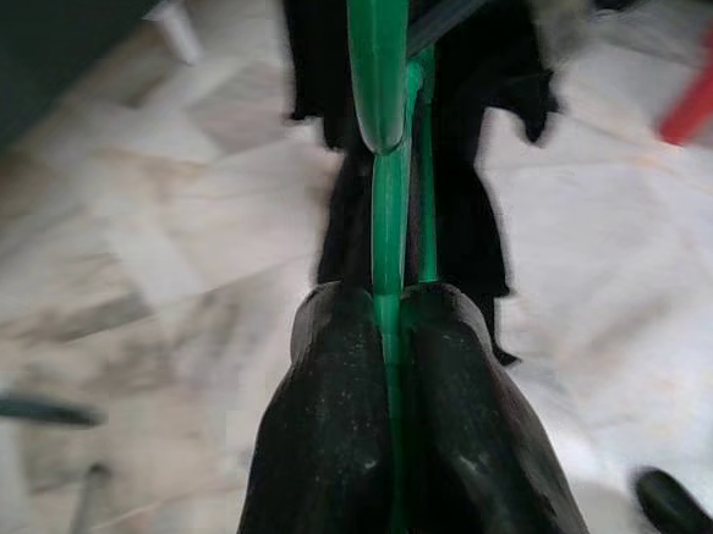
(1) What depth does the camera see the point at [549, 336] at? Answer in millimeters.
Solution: 835 mm
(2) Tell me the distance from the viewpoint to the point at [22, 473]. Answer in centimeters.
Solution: 82.2 cm
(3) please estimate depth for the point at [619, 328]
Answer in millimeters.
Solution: 836 mm
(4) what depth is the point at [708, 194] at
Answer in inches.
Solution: 36.5 in
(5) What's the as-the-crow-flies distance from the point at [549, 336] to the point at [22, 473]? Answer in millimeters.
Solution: 925 mm
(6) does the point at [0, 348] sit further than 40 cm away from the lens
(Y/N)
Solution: Y
